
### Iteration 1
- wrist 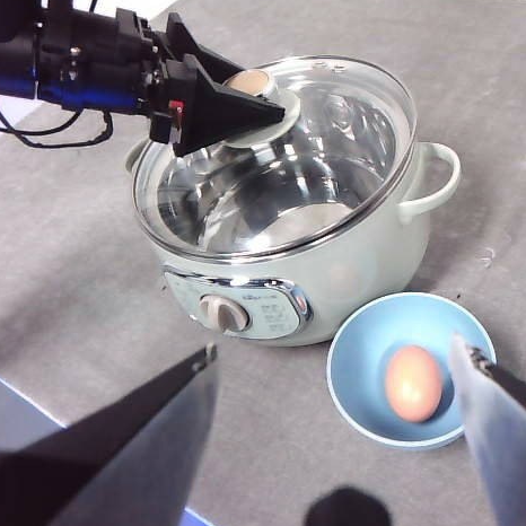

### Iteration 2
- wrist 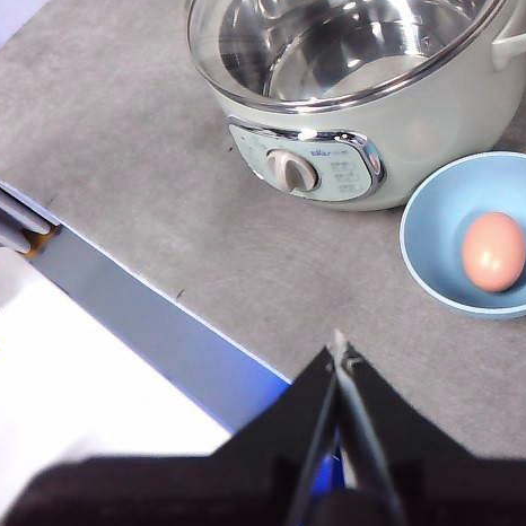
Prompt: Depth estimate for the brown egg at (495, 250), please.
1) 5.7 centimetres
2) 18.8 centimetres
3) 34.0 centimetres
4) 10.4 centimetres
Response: 3

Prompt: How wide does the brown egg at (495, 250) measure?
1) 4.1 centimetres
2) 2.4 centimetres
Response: 1

